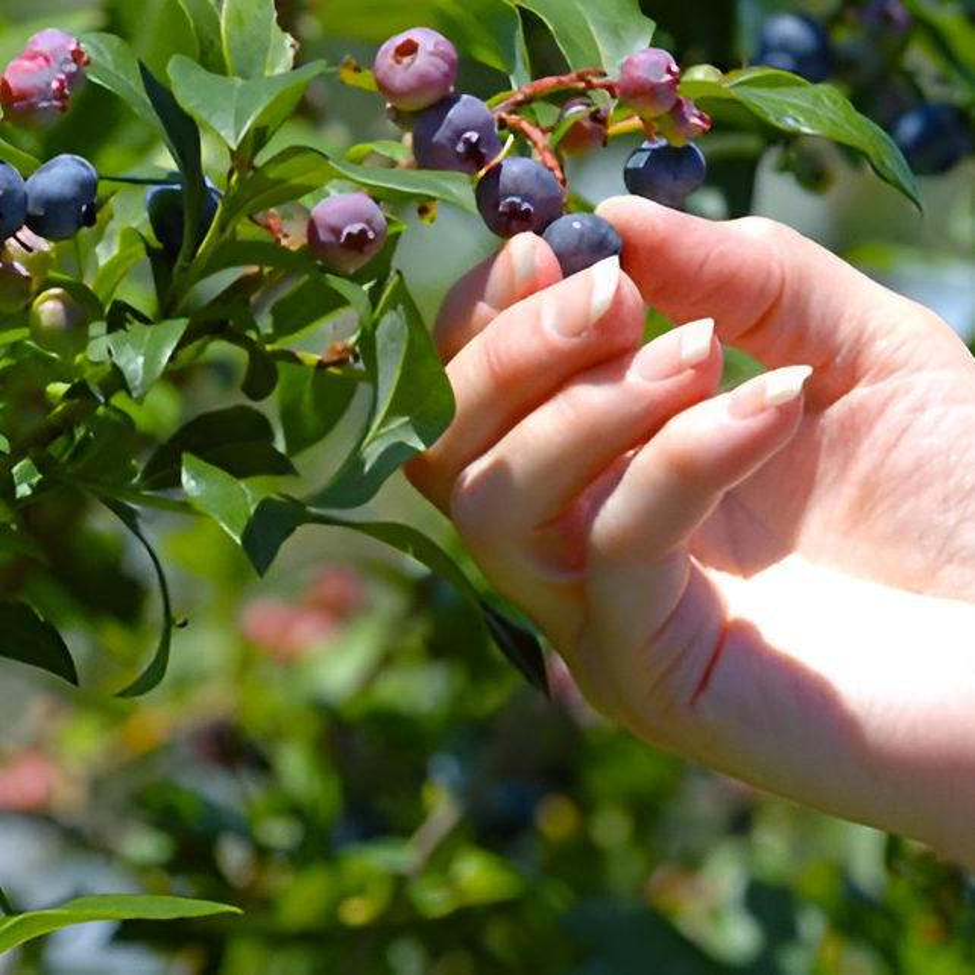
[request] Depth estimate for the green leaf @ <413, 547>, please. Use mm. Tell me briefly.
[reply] About 557 mm from the camera.
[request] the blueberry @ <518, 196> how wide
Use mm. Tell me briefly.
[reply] The blueberry @ <518, 196>: about 14 mm.
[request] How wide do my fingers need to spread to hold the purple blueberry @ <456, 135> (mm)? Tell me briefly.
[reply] Somewhere near 14 mm.
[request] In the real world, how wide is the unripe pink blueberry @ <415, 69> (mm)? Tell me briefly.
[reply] Somewhere near 14 mm.
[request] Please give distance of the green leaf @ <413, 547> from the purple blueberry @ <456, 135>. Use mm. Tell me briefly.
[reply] Roughly 76 mm.
